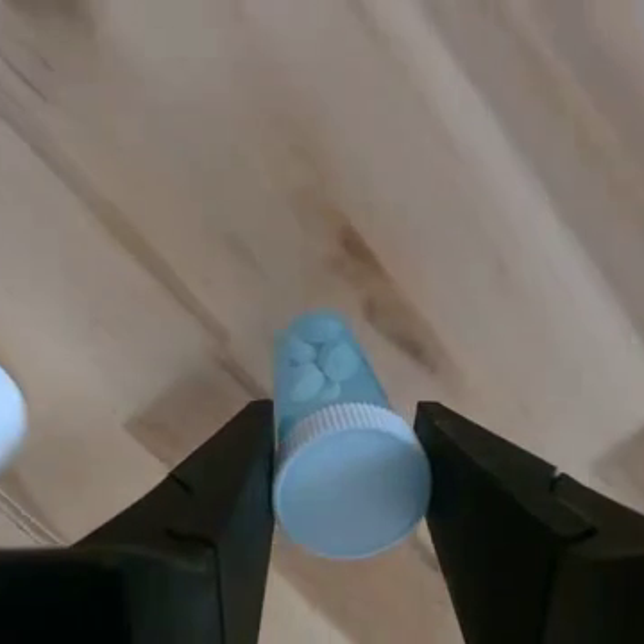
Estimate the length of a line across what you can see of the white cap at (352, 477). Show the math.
True size ~ 2.7 cm
Edges: (352, 405), (352, 559)
Apparent size = 559 - 405 = 154 px
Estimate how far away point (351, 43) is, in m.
0.139
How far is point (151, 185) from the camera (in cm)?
14.8
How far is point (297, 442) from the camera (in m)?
0.092
